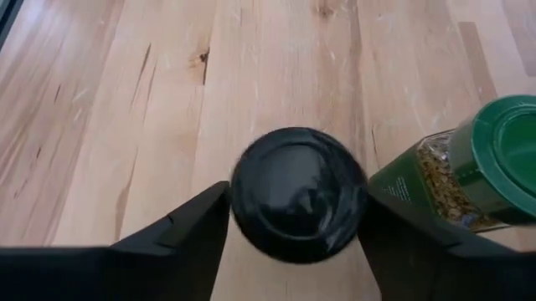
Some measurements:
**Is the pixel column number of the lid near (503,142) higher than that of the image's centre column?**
Yes.

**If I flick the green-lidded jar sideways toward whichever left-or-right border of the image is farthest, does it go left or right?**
Left.

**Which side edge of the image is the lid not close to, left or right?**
Left.

